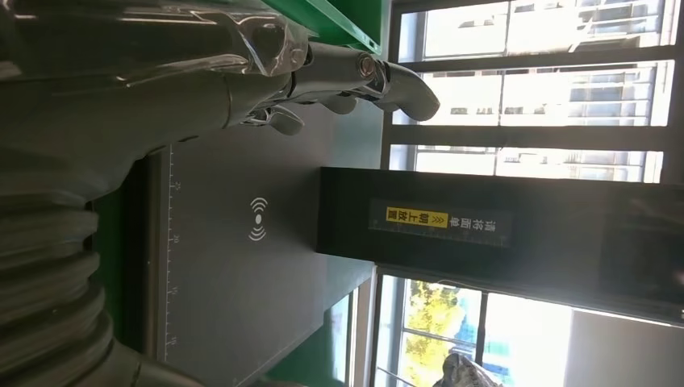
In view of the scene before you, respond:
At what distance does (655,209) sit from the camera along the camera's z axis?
1.213 feet

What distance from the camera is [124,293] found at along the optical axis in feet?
0.898

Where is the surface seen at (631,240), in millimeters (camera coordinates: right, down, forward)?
(317, 48, 379)

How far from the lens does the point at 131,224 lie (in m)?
0.271

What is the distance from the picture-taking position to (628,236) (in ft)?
1.245

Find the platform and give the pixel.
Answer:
[243,267]

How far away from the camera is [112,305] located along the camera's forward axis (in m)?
0.267

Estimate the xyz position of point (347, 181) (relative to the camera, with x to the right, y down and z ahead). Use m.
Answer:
(0.005, -0.024, 0.521)

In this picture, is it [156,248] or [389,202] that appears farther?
[389,202]

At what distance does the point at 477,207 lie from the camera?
444 mm

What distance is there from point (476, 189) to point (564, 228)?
10.8cm

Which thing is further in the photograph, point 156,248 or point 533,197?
point 533,197

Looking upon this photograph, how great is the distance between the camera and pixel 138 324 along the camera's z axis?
0.892 ft

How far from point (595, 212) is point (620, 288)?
0.088m

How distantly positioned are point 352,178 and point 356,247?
102 millimetres

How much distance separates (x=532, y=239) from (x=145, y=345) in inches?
16.44

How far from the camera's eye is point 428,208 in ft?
1.546
